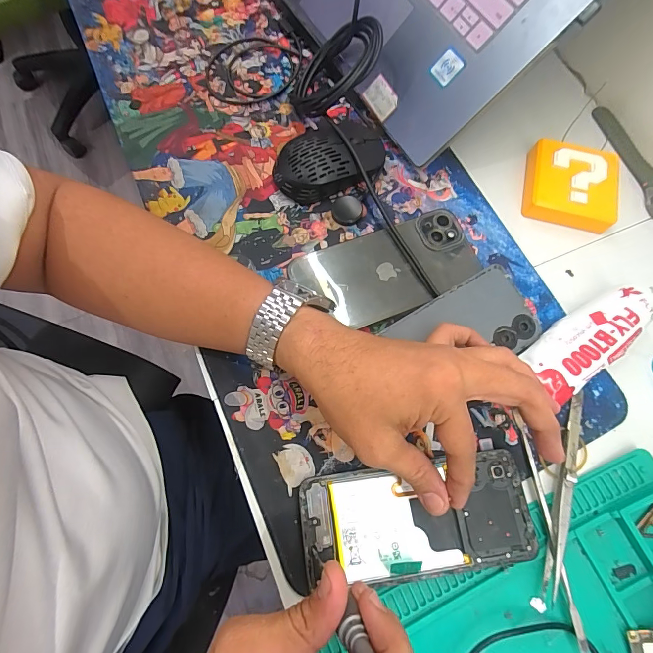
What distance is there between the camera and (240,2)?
1.395 ft

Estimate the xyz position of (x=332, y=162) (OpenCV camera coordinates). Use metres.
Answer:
(0.005, -0.146, 0.329)

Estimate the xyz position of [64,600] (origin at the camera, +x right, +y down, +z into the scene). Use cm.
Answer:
(-17.2, 18.0, 24.3)

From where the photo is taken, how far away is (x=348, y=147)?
0.334m

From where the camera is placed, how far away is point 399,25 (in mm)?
352

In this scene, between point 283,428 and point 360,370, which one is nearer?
point 360,370

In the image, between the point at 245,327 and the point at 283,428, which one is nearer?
the point at 245,327

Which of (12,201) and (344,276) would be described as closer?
(12,201)

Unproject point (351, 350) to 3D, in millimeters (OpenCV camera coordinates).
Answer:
(16, 15, 226)

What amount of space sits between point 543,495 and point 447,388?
152 mm

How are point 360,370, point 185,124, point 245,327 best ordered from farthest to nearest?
point 185,124 > point 245,327 > point 360,370

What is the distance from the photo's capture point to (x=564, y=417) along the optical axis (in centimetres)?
29.6

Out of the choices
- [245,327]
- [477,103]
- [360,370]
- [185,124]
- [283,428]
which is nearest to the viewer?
[360,370]

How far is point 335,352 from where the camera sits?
0.225m

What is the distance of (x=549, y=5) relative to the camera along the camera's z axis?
0.292 m

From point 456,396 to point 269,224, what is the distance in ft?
0.741

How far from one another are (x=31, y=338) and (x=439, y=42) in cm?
50.0

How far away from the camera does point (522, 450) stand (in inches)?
11.38

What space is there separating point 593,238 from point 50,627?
1.738ft

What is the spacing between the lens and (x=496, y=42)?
0.309m

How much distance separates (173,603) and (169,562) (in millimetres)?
36

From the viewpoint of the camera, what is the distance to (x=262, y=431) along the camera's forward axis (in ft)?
0.938

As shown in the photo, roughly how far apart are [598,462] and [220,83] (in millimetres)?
493
